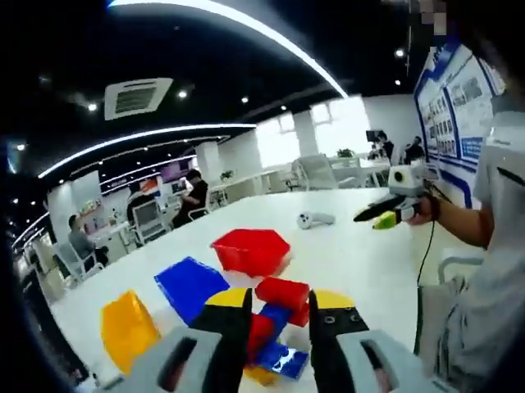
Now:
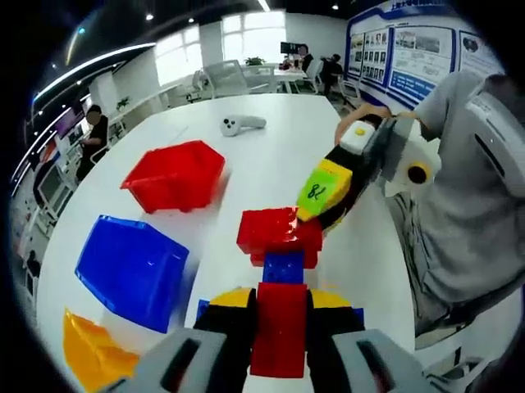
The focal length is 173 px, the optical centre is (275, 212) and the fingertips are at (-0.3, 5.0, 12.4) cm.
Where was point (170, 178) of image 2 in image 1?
[243, 250]
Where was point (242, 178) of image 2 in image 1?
[299, 263]
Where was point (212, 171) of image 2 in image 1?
[276, 254]
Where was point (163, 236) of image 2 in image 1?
[227, 281]
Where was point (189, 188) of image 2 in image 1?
[256, 262]
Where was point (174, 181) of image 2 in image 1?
[245, 253]
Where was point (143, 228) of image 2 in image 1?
[215, 273]
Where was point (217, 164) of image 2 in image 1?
[283, 249]
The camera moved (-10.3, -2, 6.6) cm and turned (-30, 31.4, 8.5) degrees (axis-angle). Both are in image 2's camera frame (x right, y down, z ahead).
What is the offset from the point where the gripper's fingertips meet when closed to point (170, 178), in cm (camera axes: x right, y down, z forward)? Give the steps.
In image 1: (243, 250)
Lens distortion: too large to triangulate
Depth by eye ≈ 21.1 cm
Right of the camera ≈ -15.0 cm
Down from the camera ≈ -4.8 cm
From the fingertips = (right, down, depth) - fingertips = (-15.0, -4.8, 21.1) - (-0.3, 5.0, 12.4) = (-14.7, -9.8, 8.7) cm
If I closed now, would that point be between the fingertips? no
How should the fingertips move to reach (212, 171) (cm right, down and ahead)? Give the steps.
In image 1: (276, 254)
Lens distortion: too large to triangulate
Depth by eye ≈ 27.7 cm
Right of the camera ≈ -10.9 cm
Down from the camera ≈ -7.0 cm
From the fingertips = (right, down, depth) - fingertips = (-10.9, -7.0, 27.7) - (-0.3, 5.0, 12.4) = (-10.6, -12.0, 15.3) cm
If I closed now, would that point be between the fingertips? no
